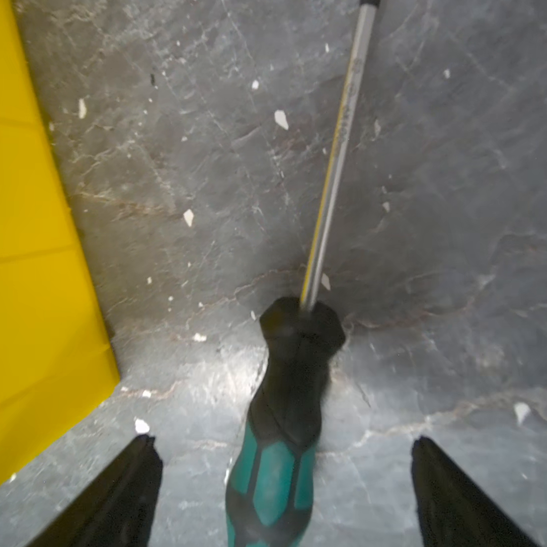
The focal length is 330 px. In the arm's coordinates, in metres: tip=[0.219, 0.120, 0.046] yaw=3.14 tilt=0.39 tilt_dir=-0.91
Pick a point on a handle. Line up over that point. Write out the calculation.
Handle: pixel (275, 478)
Going straight down, the gripper lands at: (307, 417)
Offset right in the picture ≈ -0.009 m
Offset up in the picture ≈ -0.019 m
Picture right, in the arm's axes = (cos(yaw), sin(yaw)) = (cos(3.14), sin(3.14)) = (-1.000, 0.002)
Picture up, in the arm's axes = (-sin(yaw), cos(yaw)) = (-0.002, -1.000)
Move = offset right · picture right + offset up · picture up = -0.009 · (-1.000, 0.002) + (-0.019) · (-0.002, -1.000) = (0.009, 0.019) m
Target = tip + move = (0.219, 0.120) + (0.009, 0.019) = (0.228, 0.139) m
Length of the move = √(0.009² + 0.019²) = 0.021 m
Lined up already (within 0.02 m)? 0.021 ≥ 0.02, so no
